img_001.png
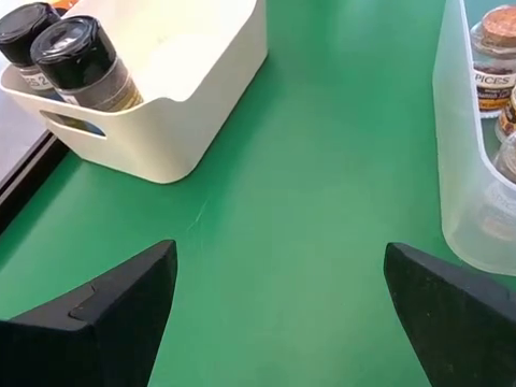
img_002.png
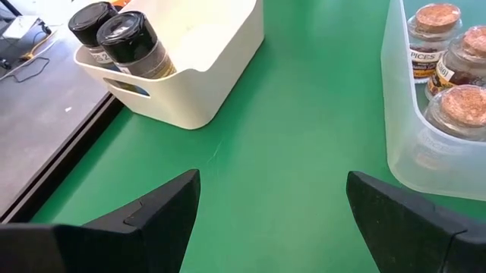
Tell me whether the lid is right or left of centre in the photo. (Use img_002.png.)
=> left
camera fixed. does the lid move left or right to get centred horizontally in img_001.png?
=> right
